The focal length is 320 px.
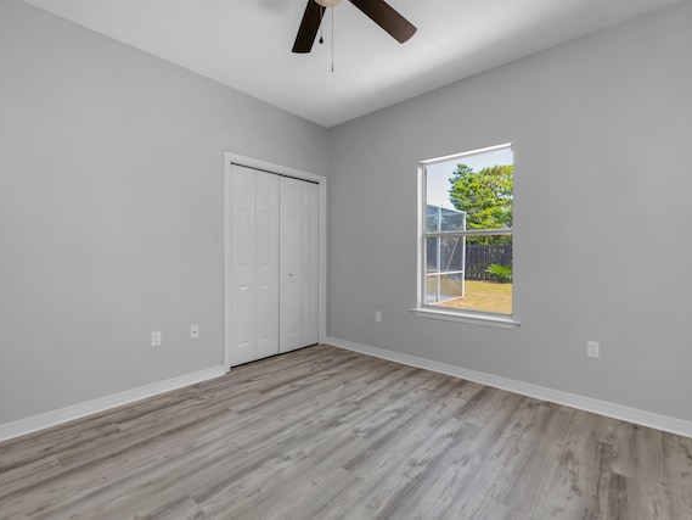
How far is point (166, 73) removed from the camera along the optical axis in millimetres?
2835

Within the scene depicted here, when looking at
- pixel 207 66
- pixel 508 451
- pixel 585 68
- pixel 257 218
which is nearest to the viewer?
pixel 508 451

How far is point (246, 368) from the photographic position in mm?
3353

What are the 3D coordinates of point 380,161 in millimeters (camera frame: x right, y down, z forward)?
(398, -1130, 3699)

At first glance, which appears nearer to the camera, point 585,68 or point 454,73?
point 585,68

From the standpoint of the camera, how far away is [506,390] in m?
2.75

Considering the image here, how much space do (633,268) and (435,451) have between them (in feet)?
6.08

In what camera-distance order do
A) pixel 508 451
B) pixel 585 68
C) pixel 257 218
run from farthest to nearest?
pixel 257 218 → pixel 585 68 → pixel 508 451

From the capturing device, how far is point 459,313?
3147 mm

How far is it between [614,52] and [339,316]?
351 cm

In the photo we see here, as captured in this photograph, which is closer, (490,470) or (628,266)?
(490,470)

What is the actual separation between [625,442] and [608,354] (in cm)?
59

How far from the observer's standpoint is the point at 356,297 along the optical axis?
3935 millimetres

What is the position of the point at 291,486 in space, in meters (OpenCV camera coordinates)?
(-0.27, 1.14, 1.64)

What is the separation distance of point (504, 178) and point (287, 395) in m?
2.67

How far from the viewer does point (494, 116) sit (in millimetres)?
2825

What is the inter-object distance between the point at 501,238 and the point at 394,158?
1.44 metres

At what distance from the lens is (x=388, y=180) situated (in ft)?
11.9

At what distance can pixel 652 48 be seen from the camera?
2130mm

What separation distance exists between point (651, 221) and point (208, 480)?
316cm

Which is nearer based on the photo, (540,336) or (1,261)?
(1,261)

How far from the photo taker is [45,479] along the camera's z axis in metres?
1.74

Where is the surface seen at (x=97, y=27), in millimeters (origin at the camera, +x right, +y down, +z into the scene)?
(-1814, -1703, 2427)
